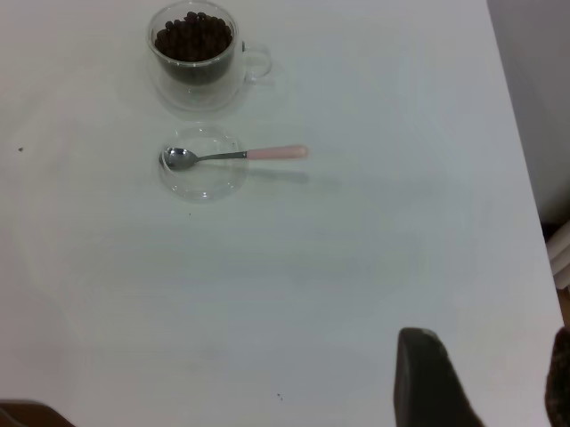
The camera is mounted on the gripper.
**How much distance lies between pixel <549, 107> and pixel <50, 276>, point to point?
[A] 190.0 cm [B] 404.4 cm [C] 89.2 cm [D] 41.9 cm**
C

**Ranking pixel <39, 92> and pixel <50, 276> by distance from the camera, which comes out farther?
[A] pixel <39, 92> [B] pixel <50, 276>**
A

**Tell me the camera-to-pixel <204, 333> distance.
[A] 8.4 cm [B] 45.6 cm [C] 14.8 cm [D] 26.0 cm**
B

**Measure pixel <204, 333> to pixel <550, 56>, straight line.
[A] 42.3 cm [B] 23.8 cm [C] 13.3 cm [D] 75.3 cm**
D

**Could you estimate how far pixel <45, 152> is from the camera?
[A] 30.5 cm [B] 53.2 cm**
B

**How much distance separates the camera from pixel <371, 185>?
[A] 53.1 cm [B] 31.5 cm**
A

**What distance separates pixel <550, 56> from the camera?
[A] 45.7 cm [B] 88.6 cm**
B

